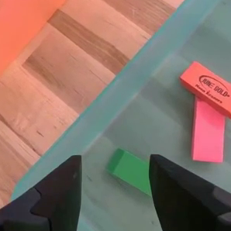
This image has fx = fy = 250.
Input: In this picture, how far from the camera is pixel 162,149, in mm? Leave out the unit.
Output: 197
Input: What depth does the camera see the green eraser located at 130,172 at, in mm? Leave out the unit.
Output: 188
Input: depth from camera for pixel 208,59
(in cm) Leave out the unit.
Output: 20.6
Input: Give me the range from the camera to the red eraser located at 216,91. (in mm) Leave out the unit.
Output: 189
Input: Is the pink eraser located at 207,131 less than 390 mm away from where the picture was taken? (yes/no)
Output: Yes.
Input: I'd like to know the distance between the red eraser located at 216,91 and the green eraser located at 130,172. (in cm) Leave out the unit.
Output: 8.6
